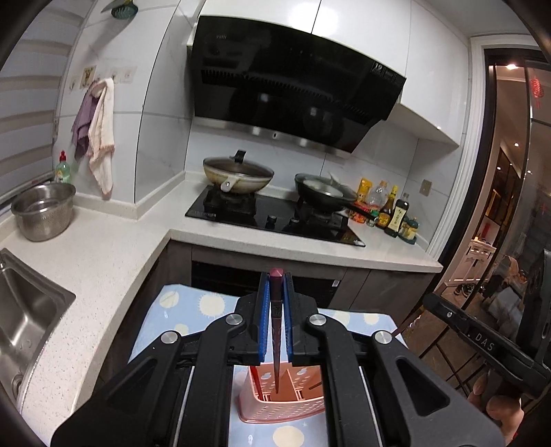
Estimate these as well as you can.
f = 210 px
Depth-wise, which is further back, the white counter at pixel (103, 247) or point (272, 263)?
Point (272, 263).
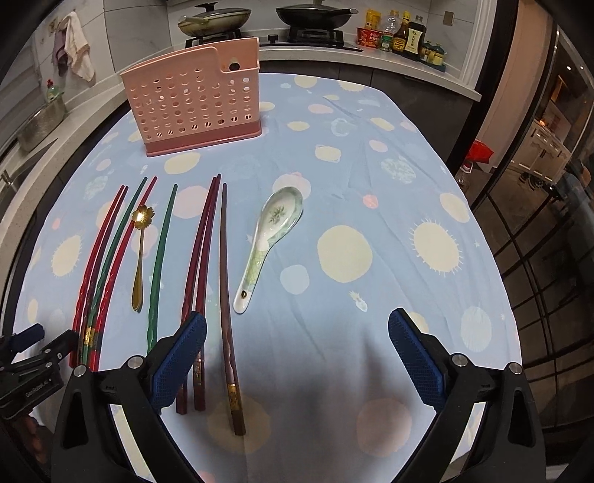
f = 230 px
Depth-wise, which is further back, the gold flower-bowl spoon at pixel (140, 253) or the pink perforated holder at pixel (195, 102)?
The pink perforated holder.
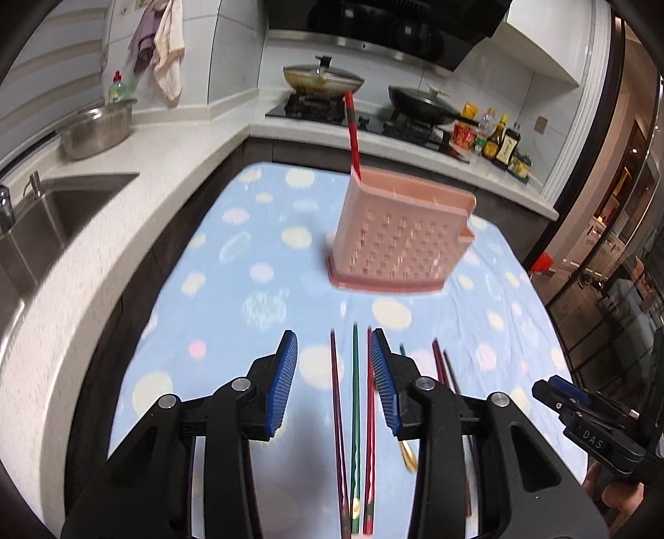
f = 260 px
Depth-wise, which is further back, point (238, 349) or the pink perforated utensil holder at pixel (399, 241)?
The pink perforated utensil holder at pixel (399, 241).
